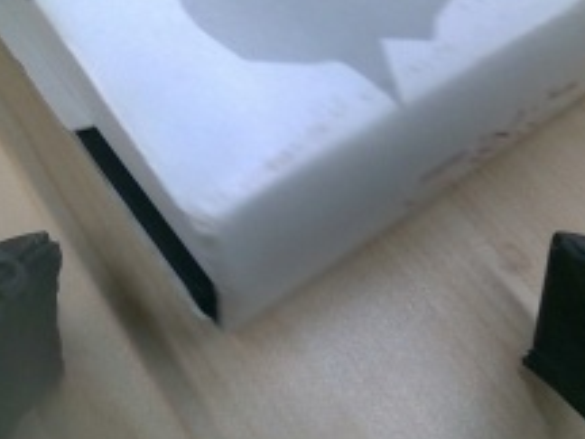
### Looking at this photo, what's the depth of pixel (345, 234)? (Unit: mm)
about 104 millimetres

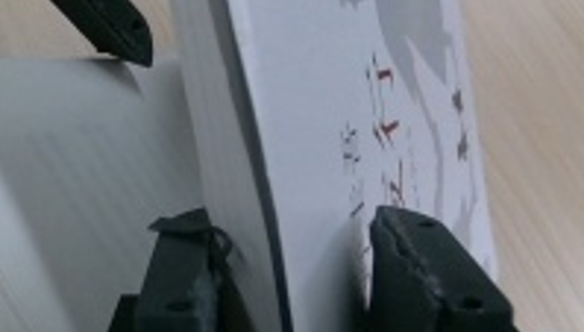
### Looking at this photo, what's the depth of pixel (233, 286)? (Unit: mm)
about 92 millimetres

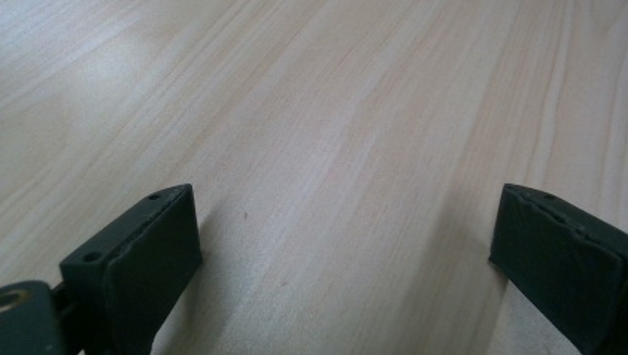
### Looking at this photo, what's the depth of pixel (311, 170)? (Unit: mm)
about 112 millimetres

